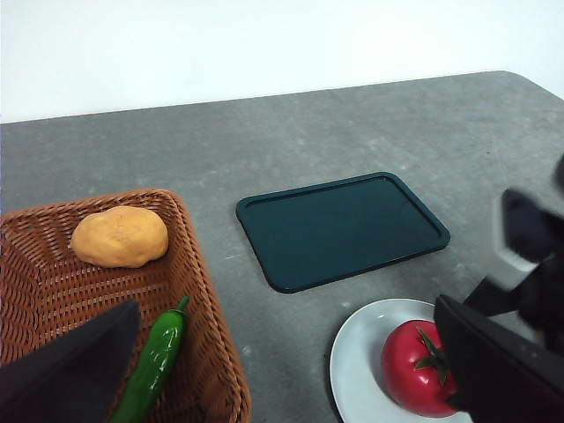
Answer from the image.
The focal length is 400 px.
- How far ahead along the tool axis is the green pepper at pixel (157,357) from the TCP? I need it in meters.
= 0.176
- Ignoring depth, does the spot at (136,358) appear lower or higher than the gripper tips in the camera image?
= lower
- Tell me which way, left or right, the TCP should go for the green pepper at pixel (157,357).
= left
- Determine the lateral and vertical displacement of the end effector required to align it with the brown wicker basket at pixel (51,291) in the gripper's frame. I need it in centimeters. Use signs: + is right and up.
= (-24.6, -15.1)
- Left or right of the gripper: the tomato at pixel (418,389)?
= right
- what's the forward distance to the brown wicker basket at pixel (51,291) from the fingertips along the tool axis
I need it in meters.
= 0.256
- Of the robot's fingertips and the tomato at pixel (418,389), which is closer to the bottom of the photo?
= the tomato at pixel (418,389)
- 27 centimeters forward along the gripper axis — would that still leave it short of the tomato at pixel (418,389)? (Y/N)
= N
